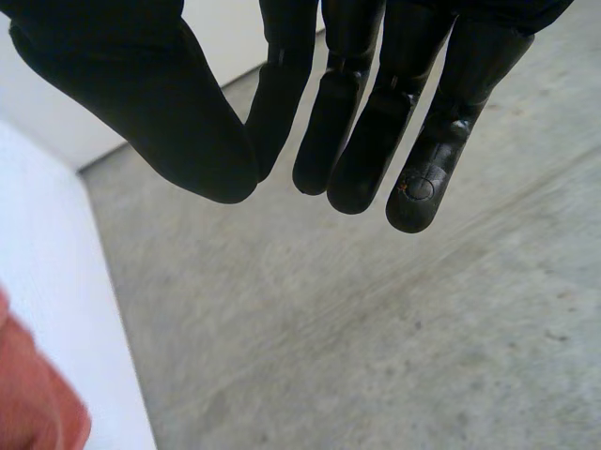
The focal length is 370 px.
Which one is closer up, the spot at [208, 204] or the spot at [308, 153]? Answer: spot at [308, 153]
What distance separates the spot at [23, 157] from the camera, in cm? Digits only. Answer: 64.9
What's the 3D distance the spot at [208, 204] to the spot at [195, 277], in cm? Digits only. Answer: 14.7
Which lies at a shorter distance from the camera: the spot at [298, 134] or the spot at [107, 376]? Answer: spot at [107, 376]
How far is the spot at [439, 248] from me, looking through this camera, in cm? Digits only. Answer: 58.3
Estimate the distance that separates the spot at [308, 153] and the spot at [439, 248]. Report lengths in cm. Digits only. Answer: 49.3
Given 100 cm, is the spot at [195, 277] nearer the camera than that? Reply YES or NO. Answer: YES
